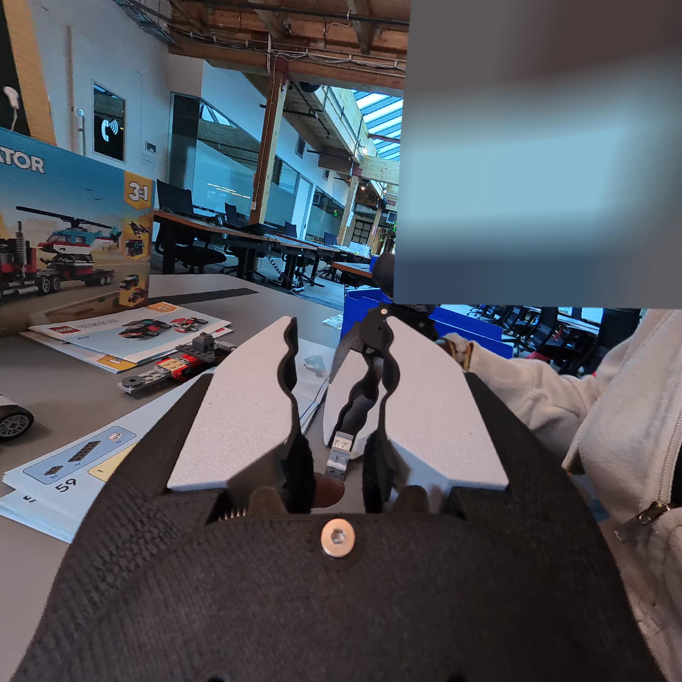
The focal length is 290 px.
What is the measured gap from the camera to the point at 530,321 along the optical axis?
3861mm

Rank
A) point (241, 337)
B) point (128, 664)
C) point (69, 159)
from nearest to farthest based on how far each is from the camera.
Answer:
point (128, 664), point (69, 159), point (241, 337)

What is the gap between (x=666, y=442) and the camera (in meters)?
0.183

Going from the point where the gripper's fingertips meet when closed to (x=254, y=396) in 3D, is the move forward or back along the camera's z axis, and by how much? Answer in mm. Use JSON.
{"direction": "back", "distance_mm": 60}

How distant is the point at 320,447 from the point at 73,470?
0.168 meters

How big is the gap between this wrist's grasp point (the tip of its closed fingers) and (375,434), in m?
0.131

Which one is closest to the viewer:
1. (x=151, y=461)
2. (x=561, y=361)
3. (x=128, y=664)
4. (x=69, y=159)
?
(x=128, y=664)

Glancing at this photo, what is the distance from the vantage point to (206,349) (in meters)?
0.320

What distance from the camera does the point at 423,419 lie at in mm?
76

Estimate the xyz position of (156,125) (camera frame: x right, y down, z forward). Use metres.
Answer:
(-2.881, -3.358, 4.468)

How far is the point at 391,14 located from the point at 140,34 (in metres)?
3.380

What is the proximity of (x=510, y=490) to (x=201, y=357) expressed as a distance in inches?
12.13

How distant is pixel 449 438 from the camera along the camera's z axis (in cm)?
7.1

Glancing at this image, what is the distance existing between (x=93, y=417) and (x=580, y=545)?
288 mm

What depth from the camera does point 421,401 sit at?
8.1cm

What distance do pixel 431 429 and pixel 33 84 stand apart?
56.5 centimetres

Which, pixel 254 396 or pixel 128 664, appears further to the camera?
pixel 254 396

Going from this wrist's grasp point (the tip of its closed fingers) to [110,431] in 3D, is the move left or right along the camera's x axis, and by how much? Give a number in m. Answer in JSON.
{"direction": "left", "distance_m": 0.169}

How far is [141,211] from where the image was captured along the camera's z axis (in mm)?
394

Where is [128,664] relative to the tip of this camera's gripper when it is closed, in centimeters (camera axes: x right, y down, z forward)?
(-2.7, 5.2, -10.6)

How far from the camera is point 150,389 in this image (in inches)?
10.65

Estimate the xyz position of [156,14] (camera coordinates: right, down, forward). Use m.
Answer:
(-2.377, -4.210, 3.692)

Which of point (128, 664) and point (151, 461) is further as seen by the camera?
point (151, 461)

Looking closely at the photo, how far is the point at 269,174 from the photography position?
14.494 feet

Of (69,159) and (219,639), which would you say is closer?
(219,639)

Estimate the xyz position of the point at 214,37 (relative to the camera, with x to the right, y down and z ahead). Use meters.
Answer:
(-1.725, -4.140, 3.908)

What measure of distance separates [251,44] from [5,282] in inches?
213.68
